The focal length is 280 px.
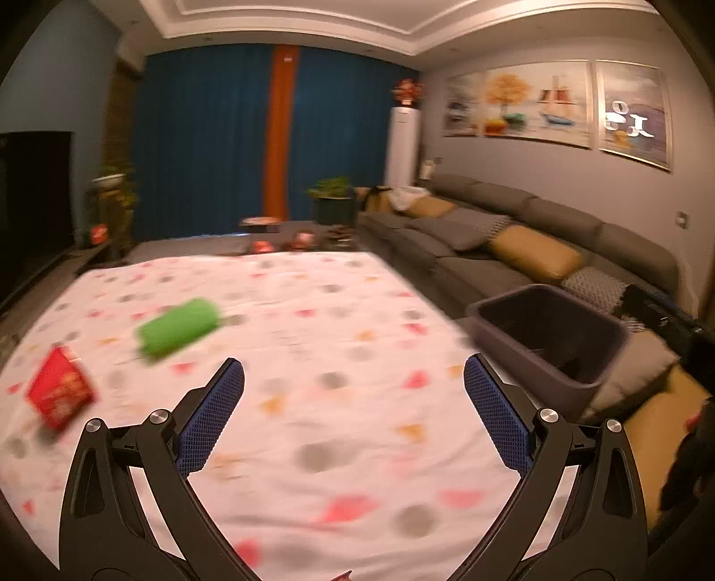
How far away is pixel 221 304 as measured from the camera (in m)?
0.40

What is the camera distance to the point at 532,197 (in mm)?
1725

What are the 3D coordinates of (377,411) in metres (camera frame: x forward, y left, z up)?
(0.249, -0.022, -0.125)

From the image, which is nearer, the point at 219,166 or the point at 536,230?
the point at 536,230

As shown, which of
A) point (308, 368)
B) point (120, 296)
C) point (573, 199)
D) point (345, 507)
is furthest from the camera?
point (573, 199)

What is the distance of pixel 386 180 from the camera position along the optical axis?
328.8cm

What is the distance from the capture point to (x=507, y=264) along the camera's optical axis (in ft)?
5.34

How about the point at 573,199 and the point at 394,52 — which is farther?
the point at 394,52

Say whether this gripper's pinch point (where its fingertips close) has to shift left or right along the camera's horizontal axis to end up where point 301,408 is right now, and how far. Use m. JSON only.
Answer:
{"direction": "left", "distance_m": 0.052}

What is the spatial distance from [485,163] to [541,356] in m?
2.45

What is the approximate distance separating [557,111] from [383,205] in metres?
2.00

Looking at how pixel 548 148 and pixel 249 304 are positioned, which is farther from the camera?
pixel 548 148

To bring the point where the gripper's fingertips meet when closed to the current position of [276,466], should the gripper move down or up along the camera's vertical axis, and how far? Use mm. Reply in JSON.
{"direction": "down", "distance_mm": 113}

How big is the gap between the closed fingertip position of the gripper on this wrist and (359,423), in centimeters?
14.2

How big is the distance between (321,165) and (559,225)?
103.34 inches

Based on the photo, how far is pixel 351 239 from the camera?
3.390 ft

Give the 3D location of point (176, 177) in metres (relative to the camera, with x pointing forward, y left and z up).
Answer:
(2.457, 2.052, 1.232)

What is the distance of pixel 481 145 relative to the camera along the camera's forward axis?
89.64 inches

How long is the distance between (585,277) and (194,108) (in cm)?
383.8

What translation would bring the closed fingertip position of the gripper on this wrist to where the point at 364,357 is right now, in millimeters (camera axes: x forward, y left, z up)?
(195, -11, -54)

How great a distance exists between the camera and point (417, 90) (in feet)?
9.03

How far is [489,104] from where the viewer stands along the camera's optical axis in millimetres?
2022

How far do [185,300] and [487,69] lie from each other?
10.314 ft

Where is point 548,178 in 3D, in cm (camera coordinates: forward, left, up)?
(164.8, -154.1, 84.5)

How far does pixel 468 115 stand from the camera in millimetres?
2325

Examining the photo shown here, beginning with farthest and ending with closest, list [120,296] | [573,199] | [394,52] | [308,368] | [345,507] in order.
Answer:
[394,52] → [573,199] → [120,296] → [308,368] → [345,507]

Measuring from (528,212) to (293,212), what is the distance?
8.302 feet
